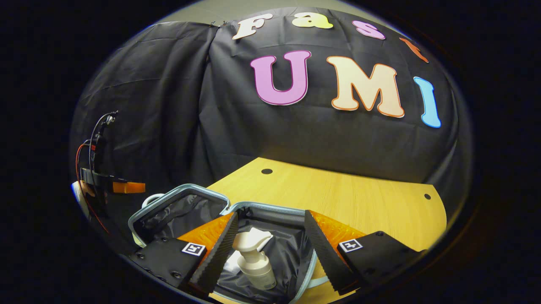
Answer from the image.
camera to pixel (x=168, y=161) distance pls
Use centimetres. 67.0 centimetres.
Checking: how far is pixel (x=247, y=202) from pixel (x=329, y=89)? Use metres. 0.590 metres.
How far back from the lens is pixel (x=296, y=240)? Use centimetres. 26.0 centimetres.
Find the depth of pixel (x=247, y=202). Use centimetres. 33.1 centimetres.
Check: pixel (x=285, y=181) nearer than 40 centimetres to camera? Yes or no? No.
